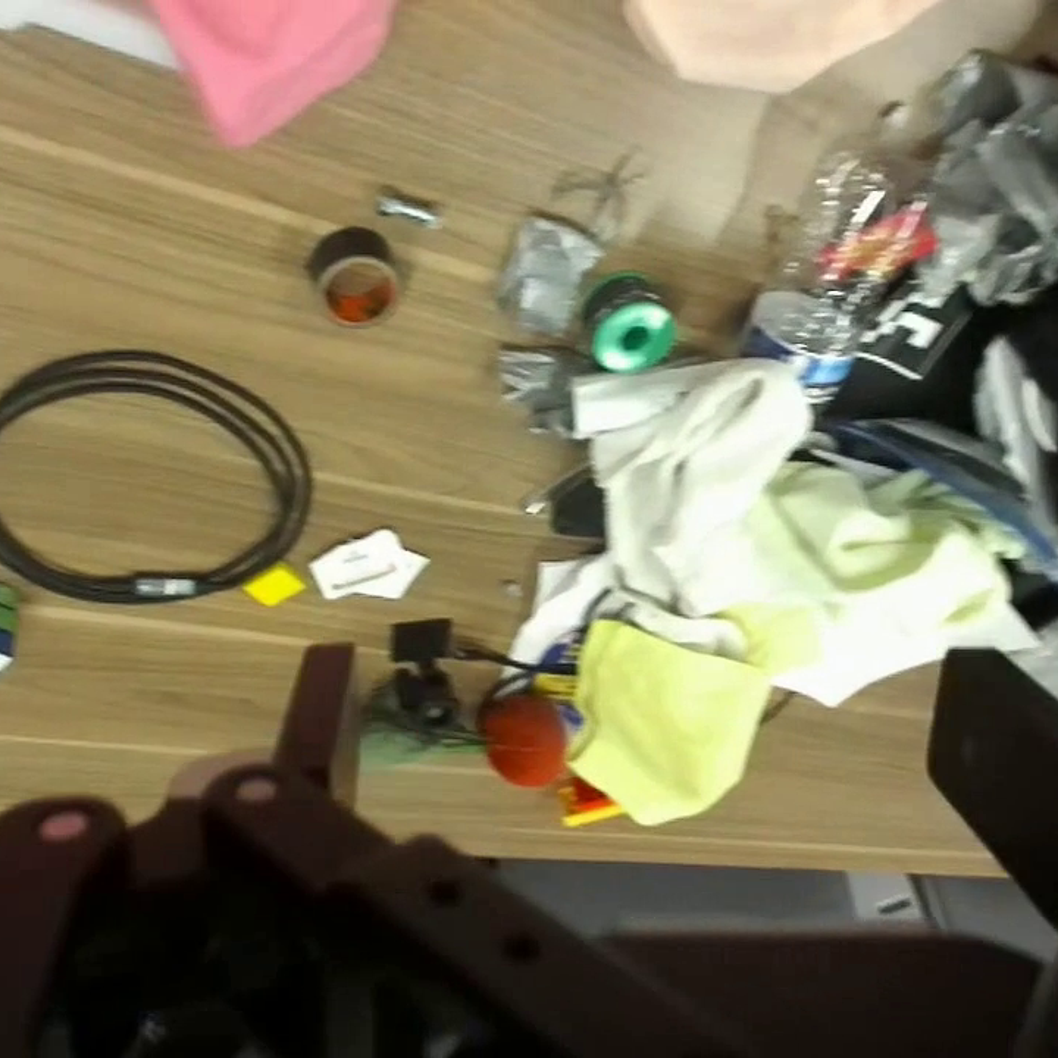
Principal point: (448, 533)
where is the small tape roll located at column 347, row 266 relative to the camera? answer as x, y, z in m, using x right, y down, z forward.
(-0.052, -0.139, 0.560)

